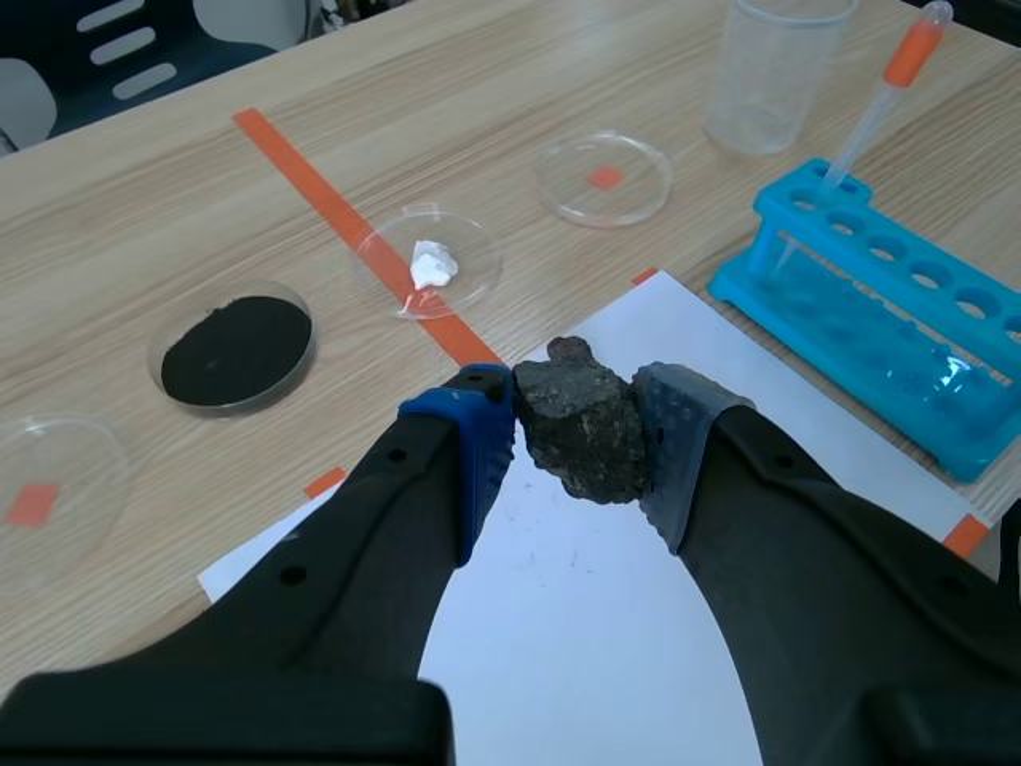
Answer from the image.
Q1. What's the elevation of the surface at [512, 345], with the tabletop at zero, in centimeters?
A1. 0.0cm

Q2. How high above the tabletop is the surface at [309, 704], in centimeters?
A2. 21.8cm

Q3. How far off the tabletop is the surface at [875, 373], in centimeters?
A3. 1.8cm

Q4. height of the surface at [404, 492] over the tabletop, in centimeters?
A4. 18.8cm

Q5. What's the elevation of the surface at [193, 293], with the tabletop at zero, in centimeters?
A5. 0.0cm

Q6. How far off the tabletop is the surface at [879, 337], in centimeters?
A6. 1.5cm

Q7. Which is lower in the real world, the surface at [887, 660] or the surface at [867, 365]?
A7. the surface at [867, 365]

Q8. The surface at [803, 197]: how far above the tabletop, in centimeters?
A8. 6.9cm

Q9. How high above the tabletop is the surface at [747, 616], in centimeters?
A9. 16.5cm

